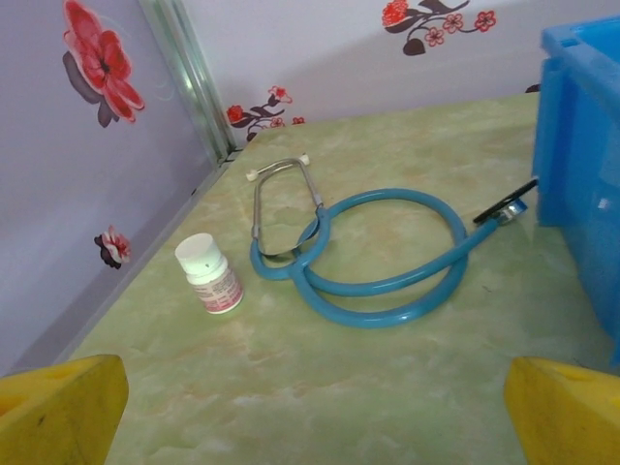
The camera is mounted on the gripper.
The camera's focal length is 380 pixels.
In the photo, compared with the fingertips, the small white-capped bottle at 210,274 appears higher.
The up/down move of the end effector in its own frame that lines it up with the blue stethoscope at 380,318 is 75 millimeters down.
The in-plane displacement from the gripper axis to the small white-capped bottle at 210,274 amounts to 66 millimeters to the left and 68 millimeters down.
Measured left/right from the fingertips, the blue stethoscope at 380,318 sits 37 millimeters to the right.
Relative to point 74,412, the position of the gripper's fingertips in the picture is higher.
